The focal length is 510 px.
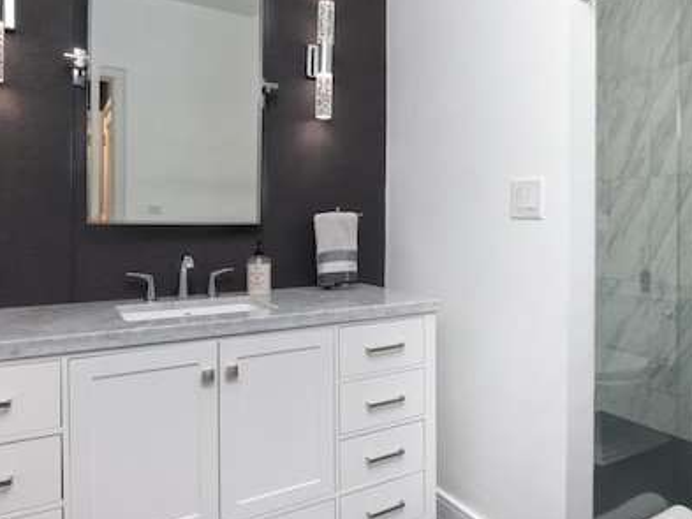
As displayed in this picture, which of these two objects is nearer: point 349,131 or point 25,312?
point 25,312

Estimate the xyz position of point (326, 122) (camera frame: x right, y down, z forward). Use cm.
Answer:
(-8, -60, 221)

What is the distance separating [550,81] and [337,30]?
107 centimetres

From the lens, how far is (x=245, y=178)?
2003 millimetres

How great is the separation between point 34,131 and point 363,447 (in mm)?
1508

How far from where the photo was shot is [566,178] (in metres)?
1.51

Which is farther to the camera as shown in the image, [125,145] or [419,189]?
[419,189]

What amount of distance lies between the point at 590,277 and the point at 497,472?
30.2 inches

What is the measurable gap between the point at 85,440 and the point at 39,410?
0.13 metres

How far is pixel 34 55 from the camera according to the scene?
168 cm

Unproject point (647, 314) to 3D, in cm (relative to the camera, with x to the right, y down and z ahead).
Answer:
(122, 22, 205)

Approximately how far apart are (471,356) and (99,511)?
1262 millimetres

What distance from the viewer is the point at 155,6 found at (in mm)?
1798

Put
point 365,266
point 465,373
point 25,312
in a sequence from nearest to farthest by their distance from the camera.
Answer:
point 25,312 < point 465,373 < point 365,266

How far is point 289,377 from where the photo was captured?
160cm

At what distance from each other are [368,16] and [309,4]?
309 mm

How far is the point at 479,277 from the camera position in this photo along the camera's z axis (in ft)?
6.13

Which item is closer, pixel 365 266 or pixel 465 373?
pixel 465 373

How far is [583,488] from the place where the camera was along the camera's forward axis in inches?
63.9

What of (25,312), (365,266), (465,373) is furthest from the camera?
(365,266)

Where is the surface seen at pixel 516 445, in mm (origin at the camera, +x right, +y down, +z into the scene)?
(577, 621, 1751)

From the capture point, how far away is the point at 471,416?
1949 millimetres

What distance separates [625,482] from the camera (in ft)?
6.42
